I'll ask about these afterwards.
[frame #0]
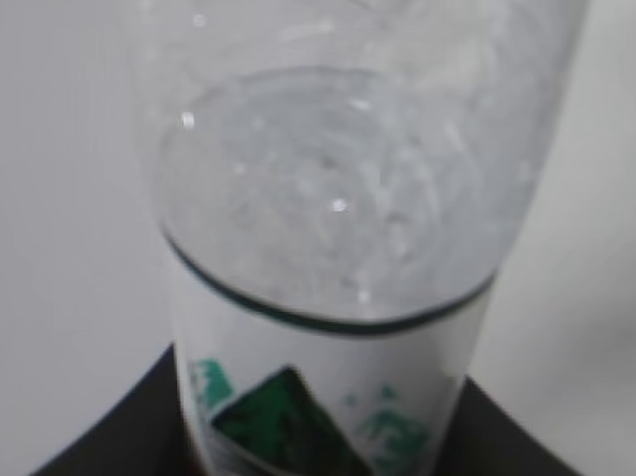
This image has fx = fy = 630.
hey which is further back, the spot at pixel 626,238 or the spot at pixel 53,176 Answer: spot at pixel 53,176
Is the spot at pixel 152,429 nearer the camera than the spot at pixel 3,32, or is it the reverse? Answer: spot at pixel 152,429
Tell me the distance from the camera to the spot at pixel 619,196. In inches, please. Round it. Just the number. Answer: 9
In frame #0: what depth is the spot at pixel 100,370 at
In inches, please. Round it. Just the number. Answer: 13
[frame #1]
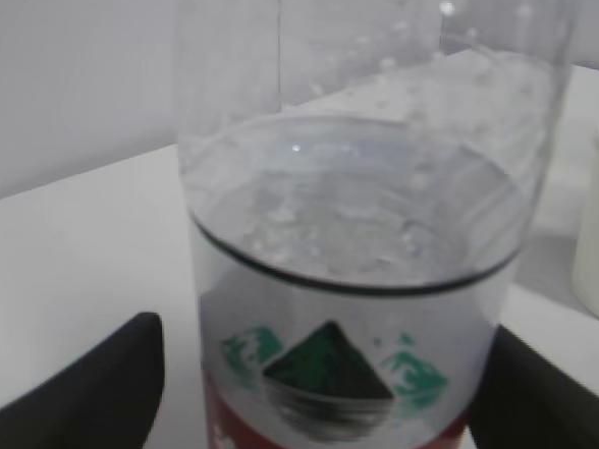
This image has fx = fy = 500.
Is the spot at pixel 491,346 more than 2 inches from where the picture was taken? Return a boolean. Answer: true
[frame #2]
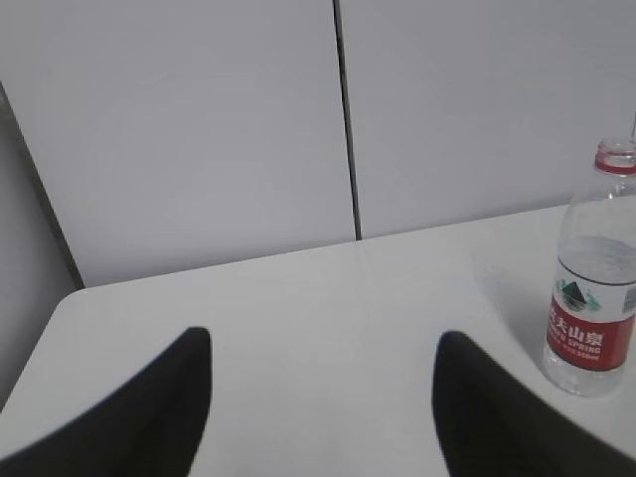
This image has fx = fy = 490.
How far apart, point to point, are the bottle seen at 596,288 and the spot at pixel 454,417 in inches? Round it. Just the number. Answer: 12
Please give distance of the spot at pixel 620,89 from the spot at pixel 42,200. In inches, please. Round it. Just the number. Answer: 30
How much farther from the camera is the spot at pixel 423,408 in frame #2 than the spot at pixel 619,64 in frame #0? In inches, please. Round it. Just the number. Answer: 6
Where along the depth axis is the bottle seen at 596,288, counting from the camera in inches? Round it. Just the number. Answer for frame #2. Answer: 14
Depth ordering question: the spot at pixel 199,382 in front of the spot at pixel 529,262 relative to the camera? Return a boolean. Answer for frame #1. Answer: true
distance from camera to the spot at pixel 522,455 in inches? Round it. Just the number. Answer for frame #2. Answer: 3
